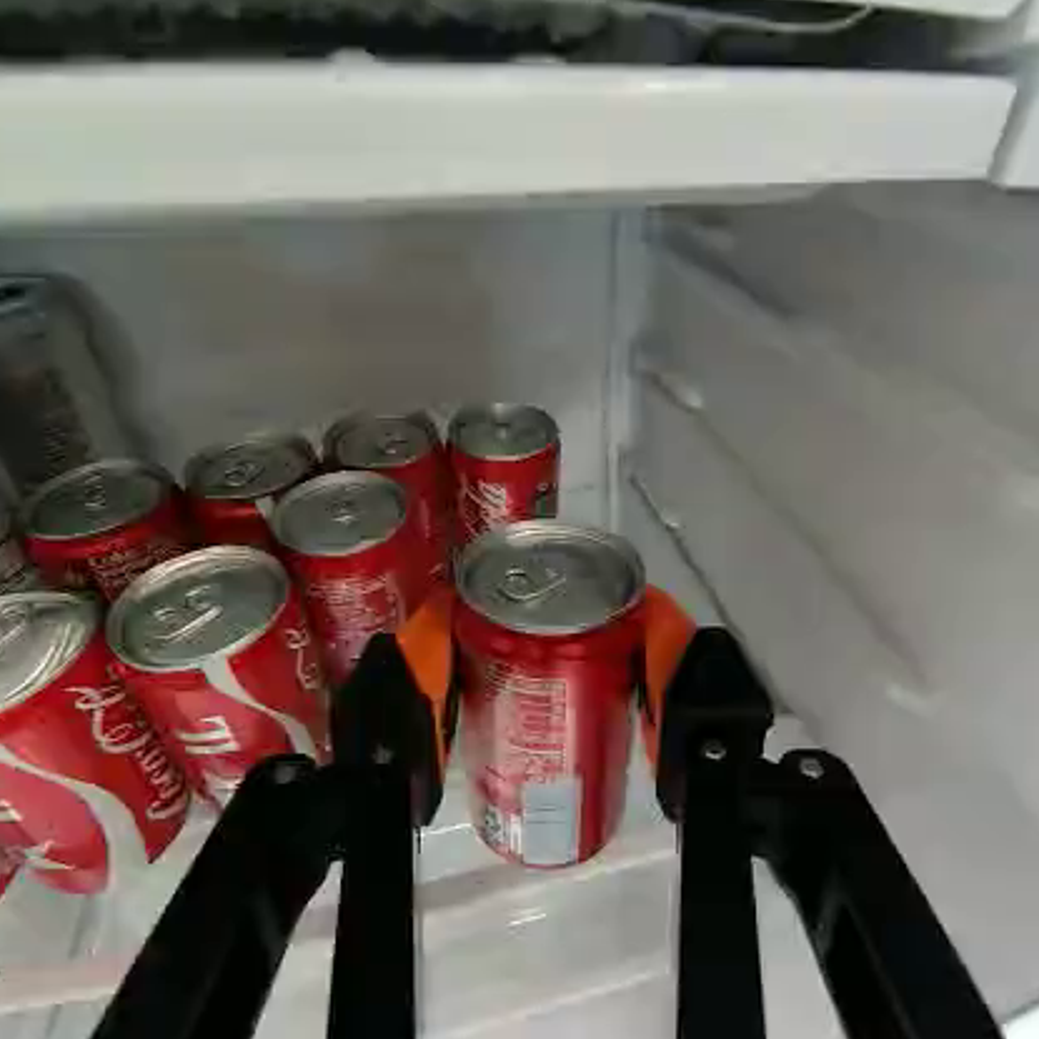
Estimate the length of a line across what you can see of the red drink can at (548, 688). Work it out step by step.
Real size ≈ 11.5 cm
Opposite edges: (548, 522), (548, 864)
Apparent size = 864 - 522 = 342 px
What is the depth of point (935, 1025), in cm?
7.9
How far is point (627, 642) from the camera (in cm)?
17.6
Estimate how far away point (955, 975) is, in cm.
8.5
